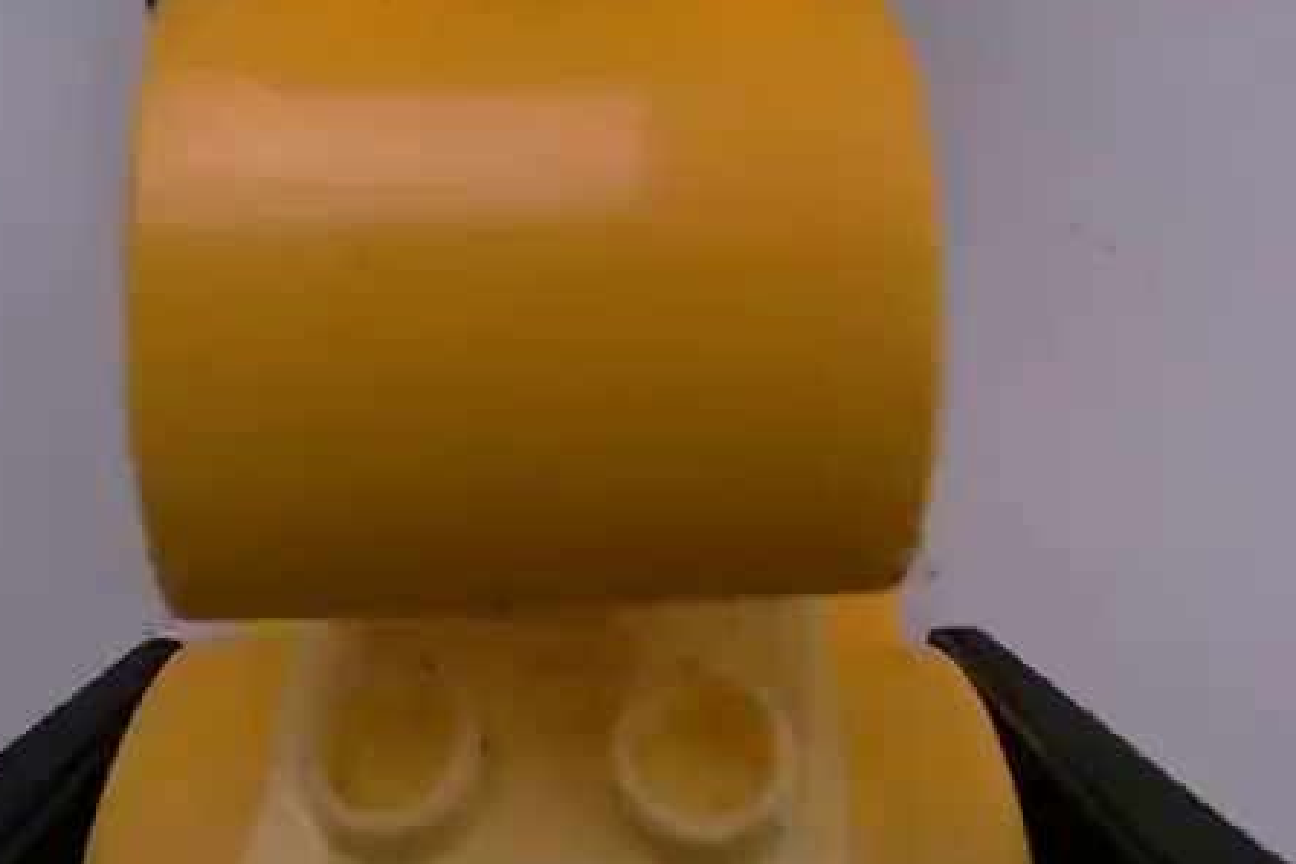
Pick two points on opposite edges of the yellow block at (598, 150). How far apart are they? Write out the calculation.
Actual size ≈ 3.4 cm
Edge pixels: (139, 164), (927, 141)
Size in the image = sqrt((927 - 139)^2 + (164 - 141)^2) = 788 px
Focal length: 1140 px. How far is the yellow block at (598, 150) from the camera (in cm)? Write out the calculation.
Distance = focal length * actual size / size in the image = 1140 * 3.4 / 788 = 4.9 cm
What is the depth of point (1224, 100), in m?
0.169
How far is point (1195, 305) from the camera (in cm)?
14.1
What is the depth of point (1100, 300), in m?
0.142
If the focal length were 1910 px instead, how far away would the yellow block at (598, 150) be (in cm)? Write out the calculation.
Distance = focal length * actual size / size in the image = 1910 * 3.4 / 788 = 8.2 cm
